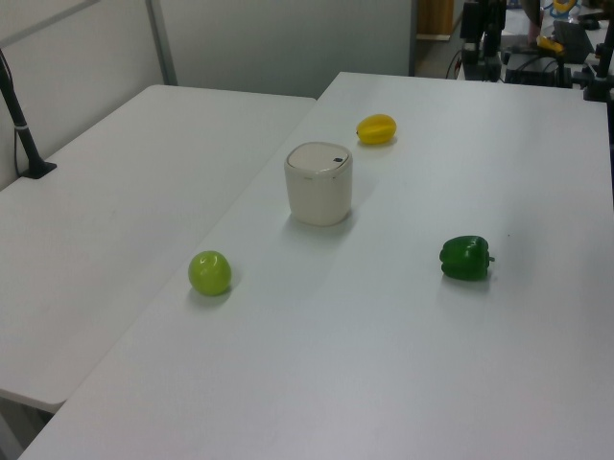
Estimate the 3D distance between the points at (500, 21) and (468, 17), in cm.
10.3
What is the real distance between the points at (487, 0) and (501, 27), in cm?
10.2
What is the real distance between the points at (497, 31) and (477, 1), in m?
0.098
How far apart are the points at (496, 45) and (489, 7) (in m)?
0.094
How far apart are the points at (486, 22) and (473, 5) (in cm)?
4.6
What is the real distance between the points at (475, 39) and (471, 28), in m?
0.034
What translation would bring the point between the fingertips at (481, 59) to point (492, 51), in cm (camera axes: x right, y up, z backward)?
2.9, 2.3, -2.5
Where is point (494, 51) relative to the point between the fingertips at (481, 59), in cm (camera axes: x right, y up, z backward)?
3.2, 2.3, -2.3
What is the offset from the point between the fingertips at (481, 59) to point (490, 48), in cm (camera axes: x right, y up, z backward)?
2.5, 2.9, -2.5
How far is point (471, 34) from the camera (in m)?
0.981
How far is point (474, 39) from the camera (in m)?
0.980
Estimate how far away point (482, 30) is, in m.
0.996
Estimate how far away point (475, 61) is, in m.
1.016
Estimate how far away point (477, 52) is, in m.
1.008
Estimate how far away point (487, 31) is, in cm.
107.3
